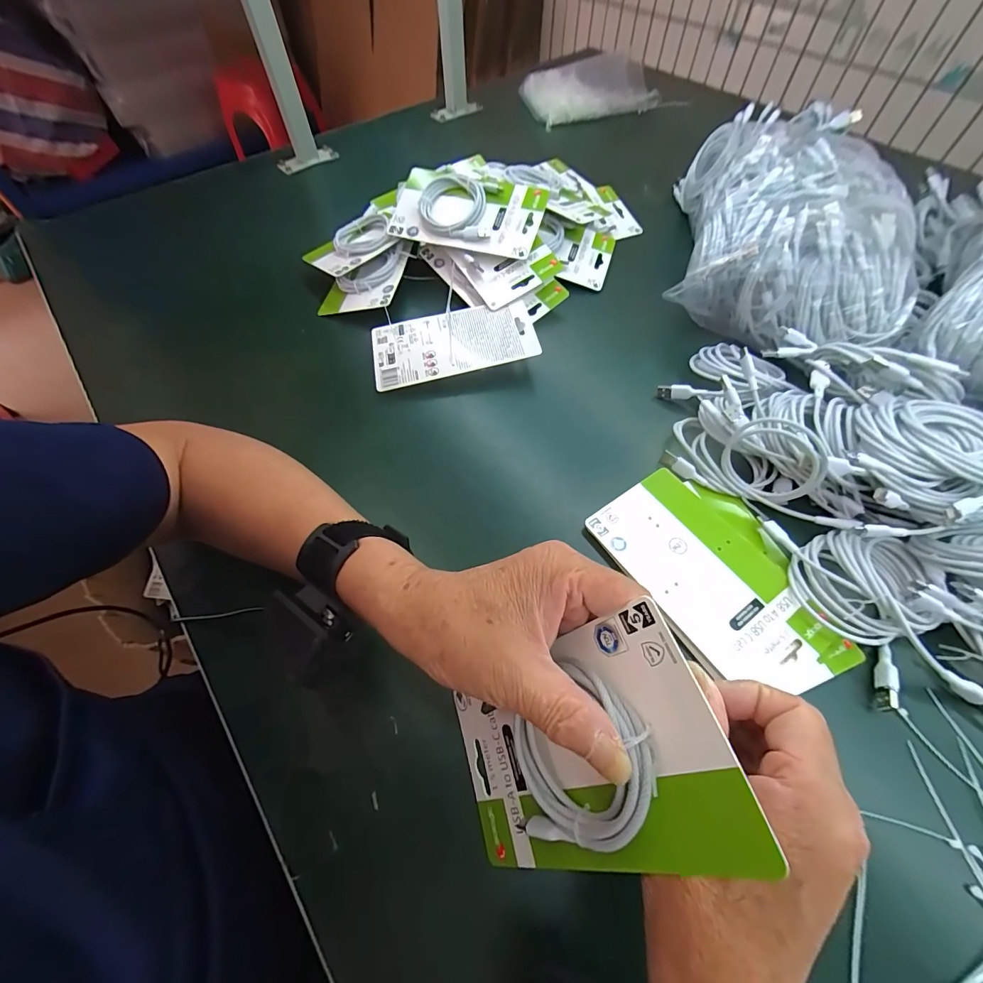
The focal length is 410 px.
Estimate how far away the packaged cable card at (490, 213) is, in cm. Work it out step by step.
Endpoints: (397, 201), (539, 226)
True size ≈ 17.9 cm
Apparent size = √((539 - 397)² + (226 - 201)²) = 144 px
Depth = focal length × true size / apparent size = 410 × 17.9 / 144 = 51.0 cm
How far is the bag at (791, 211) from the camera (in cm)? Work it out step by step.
Endpoints: (664, 293), (917, 293)
True size ≈ 29.4 cm
Apparent size = 917 - 664 = 253 px
Depth = focal length × true size / apparent size = 410 × 29.4 / 253 = 47.6 cm
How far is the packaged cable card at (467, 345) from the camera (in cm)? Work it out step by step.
Endpoints: (373, 362), (533, 324)
True size ≈ 18.5 cm
Apparent size = √((533 - 373)² + (362 - 324)²) = 164 px
Depth = focal length × true size / apparent size = 410 × 18.5 / 164 = 46.2 cm
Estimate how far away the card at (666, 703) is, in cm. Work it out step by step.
Endpoints: (646, 595), (782, 879)
True size ≈ 16.2 cm
Apparent size = √((782 - 646)² + (879 - 595)²) = 315 px
Depth = focal length × true size / apparent size = 410 × 16.2 / 315 = 21.1 cm
